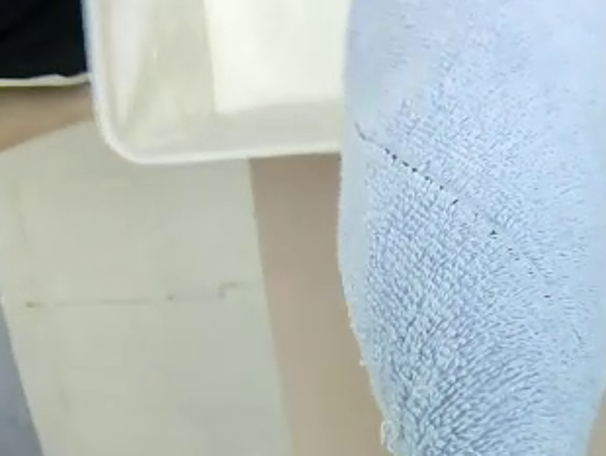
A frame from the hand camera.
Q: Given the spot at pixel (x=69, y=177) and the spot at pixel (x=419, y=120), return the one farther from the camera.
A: The spot at pixel (x=69, y=177).
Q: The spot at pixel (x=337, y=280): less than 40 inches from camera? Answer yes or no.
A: Yes.
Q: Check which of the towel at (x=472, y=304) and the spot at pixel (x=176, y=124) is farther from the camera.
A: The spot at pixel (x=176, y=124).
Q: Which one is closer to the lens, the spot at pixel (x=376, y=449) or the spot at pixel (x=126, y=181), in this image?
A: The spot at pixel (x=376, y=449).
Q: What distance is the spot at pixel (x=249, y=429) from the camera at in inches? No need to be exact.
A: 64 inches.
